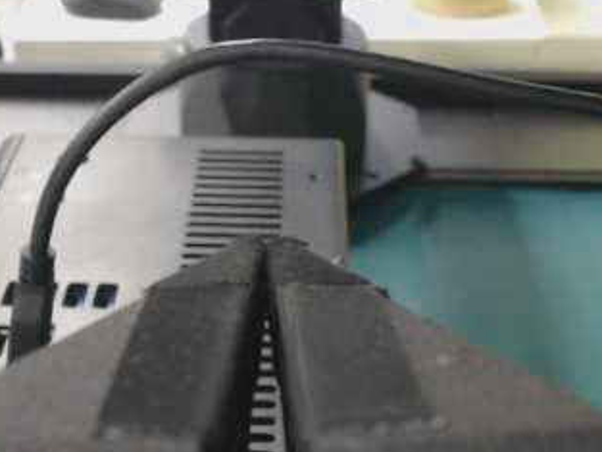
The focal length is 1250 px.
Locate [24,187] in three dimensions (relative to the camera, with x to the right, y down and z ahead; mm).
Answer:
(-86, -12, 385)

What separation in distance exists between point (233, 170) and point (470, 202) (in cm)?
40.7

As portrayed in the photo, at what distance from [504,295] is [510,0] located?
1.596 ft

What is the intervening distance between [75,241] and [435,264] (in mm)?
391

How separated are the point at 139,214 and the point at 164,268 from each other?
31 mm

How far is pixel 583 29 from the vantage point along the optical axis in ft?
3.501

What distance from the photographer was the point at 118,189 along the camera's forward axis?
38.6 centimetres

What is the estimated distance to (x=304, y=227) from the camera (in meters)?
0.371

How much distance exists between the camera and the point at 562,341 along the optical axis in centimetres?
66.0

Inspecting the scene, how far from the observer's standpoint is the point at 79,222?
36.7 centimetres

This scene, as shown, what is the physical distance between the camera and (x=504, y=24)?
1.065 meters

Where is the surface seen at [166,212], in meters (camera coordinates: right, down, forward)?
(-0.040, -0.004, 0.375)

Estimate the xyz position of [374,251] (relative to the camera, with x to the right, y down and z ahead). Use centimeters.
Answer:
(4.3, 1.5, 73.2)

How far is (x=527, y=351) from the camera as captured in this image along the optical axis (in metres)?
0.650

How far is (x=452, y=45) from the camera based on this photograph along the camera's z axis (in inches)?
40.71

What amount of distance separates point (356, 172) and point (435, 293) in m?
0.112

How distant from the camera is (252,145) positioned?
418mm

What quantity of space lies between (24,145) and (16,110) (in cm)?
49.1
